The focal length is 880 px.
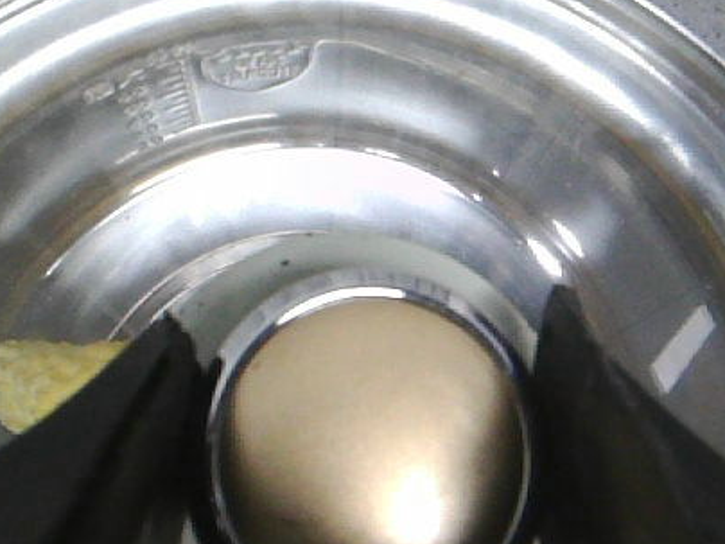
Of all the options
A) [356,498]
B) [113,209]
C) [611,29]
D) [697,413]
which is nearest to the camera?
[356,498]

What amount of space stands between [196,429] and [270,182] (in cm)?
15.0

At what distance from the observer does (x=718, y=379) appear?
0.691 ft

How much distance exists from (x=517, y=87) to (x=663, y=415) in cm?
13.2

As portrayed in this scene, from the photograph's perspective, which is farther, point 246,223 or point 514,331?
point 246,223

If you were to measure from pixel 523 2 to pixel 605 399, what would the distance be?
12.6cm

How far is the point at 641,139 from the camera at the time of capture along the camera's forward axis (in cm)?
20.3

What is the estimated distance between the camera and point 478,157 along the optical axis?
23.6cm

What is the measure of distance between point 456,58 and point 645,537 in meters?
0.15

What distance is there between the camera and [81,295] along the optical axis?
250 millimetres

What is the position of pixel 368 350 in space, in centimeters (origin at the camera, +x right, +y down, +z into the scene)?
(0.1, 1.0, 11.0)

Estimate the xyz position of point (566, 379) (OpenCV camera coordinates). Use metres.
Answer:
(0.025, 0.013, 0.110)

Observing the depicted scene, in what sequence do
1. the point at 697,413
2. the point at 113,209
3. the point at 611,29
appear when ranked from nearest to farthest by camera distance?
the point at 611,29 < the point at 697,413 < the point at 113,209

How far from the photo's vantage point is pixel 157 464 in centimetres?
10.1

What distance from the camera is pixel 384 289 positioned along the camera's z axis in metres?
0.11

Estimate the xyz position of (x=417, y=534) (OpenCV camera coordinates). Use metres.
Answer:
(0.006, 0.030, 0.105)

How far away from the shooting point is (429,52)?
0.694 feet

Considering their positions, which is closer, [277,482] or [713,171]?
[277,482]

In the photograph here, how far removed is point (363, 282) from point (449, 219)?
143 mm

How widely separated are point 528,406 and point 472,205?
0.461 ft

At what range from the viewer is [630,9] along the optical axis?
0.19 m

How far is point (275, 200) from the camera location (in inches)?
10.16

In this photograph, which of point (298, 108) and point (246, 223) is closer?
point (298, 108)
